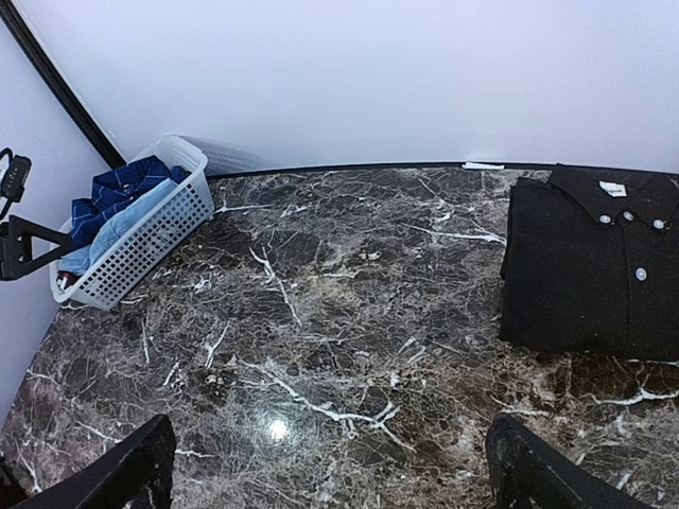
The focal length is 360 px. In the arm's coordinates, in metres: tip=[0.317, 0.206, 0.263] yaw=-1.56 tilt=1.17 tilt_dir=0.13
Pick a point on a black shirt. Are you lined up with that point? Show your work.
Black shirt: at (590, 265)
Going straight down, the gripper lands at: (412, 485)
Offset right in the picture ~ 0.199 m
Offset up in the picture ~ 0.153 m
Picture right, in the arm's axes = (cos(yaw), sin(yaw)) = (cos(-1.56), sin(-1.56)) = (0.011, -1.000)
Picture up, in the arm's axes = (-sin(yaw), cos(yaw)) = (1.000, 0.011)
Move = offset right * picture right + offset up * picture up = 0.199 * (0.011, -1.000) + 0.153 * (1.000, 0.011) = (0.155, -0.197) m
Goal = tip + move = (0.317, 0.206) + (0.155, -0.197) = (0.472, 0.009) m
Distance to move = sqrt(0.155**2 + (-0.197)**2) = 0.251 m
Lined up (within 0.02 m)? 0.251 >= 0.02, so no
